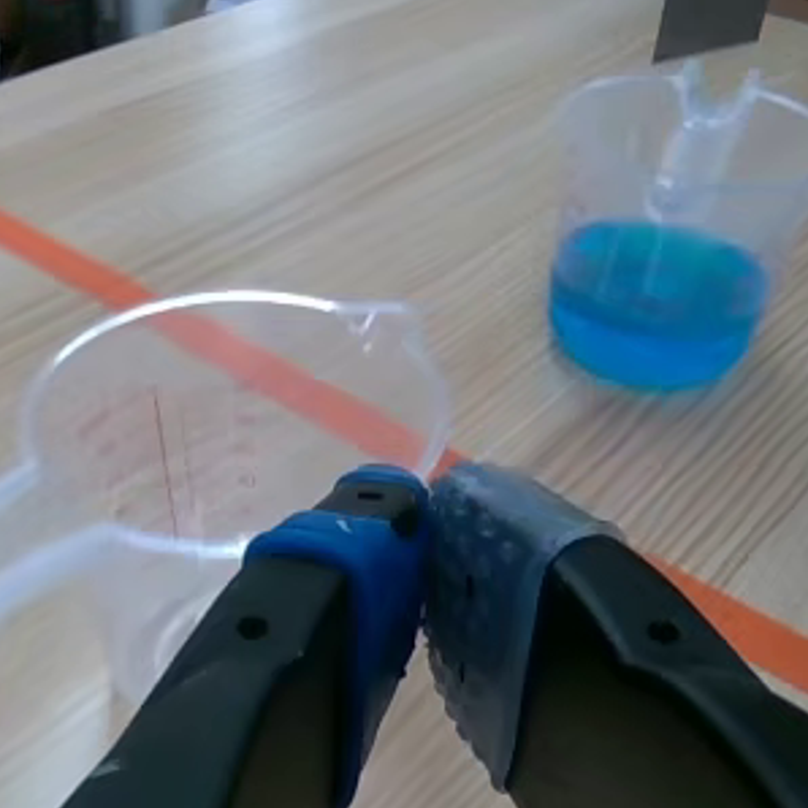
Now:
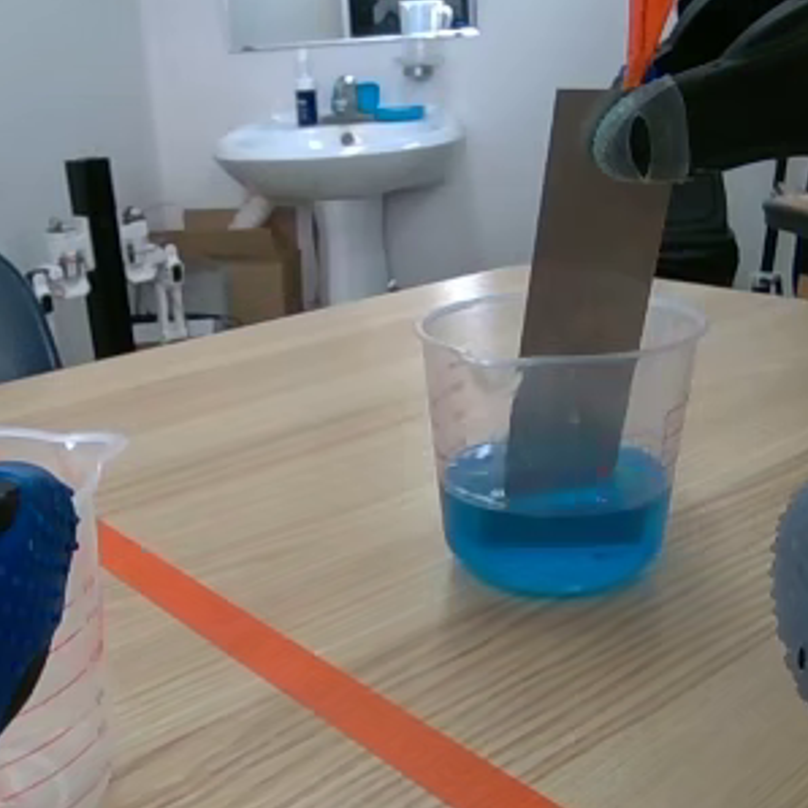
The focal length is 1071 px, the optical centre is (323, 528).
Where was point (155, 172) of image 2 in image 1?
out of view
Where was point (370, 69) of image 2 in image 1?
out of view
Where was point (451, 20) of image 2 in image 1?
out of view
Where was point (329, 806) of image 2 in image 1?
hidden
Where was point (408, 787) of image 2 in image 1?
hidden
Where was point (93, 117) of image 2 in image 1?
out of view
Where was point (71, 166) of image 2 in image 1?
out of view
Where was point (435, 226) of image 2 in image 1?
out of view
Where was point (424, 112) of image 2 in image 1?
out of view
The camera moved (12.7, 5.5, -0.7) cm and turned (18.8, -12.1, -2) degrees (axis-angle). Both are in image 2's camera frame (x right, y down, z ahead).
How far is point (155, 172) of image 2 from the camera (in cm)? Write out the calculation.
In image 1: out of view, so can't triangulate
Depth ~ 263.0 cm
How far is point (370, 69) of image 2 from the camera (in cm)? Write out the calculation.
In image 1: out of view, so can't triangulate
Depth ~ 266.6 cm
